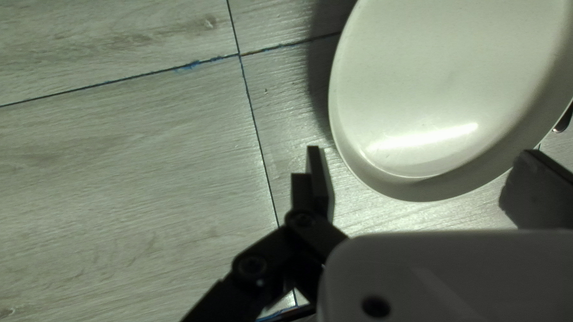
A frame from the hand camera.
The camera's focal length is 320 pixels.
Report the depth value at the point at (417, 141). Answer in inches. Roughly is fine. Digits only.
13
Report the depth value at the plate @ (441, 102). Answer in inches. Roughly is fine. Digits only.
12
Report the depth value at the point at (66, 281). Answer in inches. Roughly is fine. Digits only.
12
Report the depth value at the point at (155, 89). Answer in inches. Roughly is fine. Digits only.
10
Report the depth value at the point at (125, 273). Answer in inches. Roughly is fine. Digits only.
12
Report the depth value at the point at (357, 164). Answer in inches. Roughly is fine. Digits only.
12
